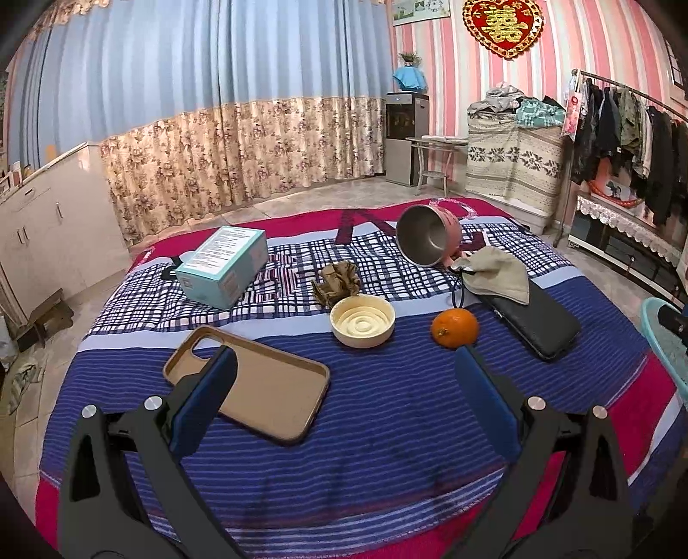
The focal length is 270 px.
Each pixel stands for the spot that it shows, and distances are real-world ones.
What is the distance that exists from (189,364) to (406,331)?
21.0cm

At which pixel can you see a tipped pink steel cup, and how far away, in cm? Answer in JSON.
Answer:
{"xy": [426, 237], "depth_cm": 32.3}

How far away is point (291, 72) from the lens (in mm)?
1874

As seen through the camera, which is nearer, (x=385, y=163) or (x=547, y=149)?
(x=547, y=149)

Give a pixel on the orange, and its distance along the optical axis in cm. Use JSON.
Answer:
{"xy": [455, 327], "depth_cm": 21.8}

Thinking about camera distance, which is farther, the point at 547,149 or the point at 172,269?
the point at 547,149

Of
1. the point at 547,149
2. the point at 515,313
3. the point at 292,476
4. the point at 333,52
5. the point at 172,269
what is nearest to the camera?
the point at 292,476

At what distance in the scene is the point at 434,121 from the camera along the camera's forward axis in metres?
2.37

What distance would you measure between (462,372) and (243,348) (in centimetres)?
19.8

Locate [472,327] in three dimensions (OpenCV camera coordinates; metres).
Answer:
(0.117, 0.049, 0.217)

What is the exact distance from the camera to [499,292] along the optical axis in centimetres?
24.6

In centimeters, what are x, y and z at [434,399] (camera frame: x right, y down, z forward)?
(6.9, 9.6, 17.8)

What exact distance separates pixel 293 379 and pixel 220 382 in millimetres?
126

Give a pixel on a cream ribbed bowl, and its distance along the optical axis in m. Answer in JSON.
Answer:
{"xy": [362, 320], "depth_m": 0.253}

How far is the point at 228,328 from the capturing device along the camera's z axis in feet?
0.81

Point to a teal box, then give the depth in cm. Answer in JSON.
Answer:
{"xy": [224, 267], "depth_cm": 26.5}

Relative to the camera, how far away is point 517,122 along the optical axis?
1.34 m

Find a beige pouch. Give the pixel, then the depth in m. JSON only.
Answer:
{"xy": [495, 273], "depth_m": 0.258}

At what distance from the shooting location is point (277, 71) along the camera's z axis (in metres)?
1.79

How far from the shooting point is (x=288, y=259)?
346mm

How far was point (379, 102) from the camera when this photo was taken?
2470 mm

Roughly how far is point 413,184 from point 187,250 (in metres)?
2.60

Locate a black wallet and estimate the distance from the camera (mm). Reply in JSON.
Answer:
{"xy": [538, 323], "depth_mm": 212}
